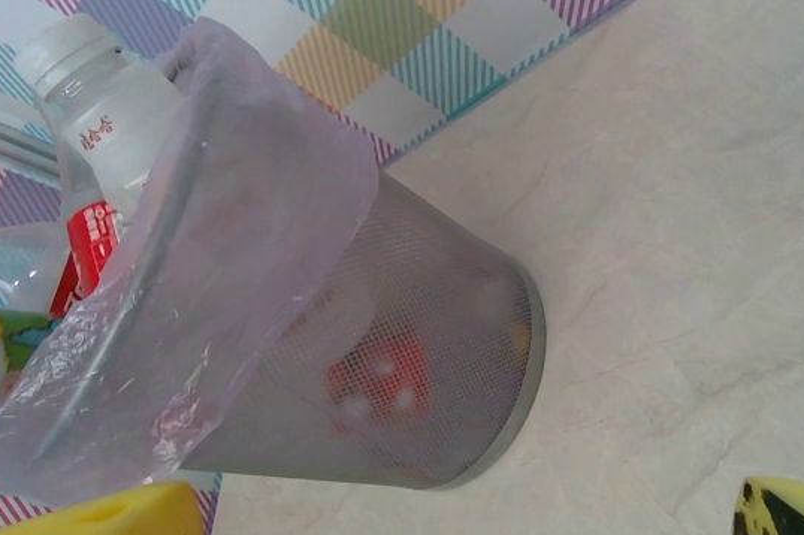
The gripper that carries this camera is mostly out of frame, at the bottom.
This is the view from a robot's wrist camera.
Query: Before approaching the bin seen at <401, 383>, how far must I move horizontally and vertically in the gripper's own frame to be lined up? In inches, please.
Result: Left 1.5 inches / down 5.6 inches.
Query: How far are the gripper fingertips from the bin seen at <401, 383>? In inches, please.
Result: 10.9 inches.
